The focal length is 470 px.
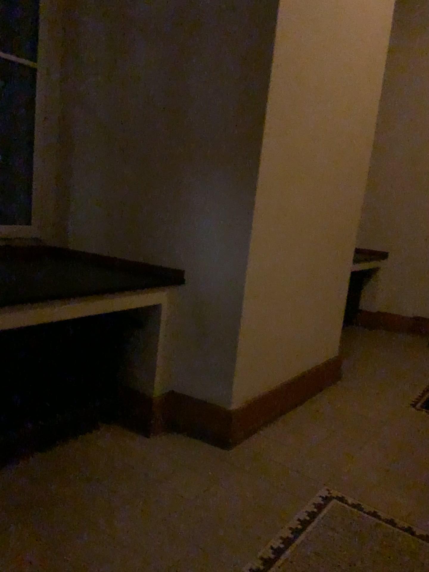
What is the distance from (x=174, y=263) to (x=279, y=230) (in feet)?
2.11

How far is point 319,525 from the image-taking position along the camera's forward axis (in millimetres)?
2098

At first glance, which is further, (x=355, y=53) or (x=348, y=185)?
(x=348, y=185)

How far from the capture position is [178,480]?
230 centimetres

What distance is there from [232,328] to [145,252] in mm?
701

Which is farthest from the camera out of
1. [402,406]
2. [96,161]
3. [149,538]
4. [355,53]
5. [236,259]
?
[402,406]

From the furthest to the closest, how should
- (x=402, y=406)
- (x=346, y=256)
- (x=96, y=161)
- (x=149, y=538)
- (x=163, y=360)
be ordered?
(x=346, y=256)
(x=402, y=406)
(x=96, y=161)
(x=163, y=360)
(x=149, y=538)

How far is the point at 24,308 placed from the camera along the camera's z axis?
6.47ft

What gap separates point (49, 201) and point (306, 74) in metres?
1.77

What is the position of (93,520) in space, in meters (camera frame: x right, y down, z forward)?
(-0.49, 0.99, 1.96)

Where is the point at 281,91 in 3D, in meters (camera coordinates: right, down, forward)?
(0.36, -1.01, 2.55)

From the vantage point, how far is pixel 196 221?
2652mm

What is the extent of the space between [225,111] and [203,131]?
0.16 meters

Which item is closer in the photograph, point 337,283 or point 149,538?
point 149,538

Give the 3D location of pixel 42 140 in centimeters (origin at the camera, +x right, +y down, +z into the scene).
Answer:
(-107, -87, 296)

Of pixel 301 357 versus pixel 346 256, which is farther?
pixel 346 256

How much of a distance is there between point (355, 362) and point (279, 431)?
70.3 inches

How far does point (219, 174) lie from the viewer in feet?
8.41

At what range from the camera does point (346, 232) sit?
12.3ft

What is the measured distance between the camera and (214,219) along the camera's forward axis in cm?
260

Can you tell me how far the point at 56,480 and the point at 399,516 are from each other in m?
1.60

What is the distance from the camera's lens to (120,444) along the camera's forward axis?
2555 millimetres

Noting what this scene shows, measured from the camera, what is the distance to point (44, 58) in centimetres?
288
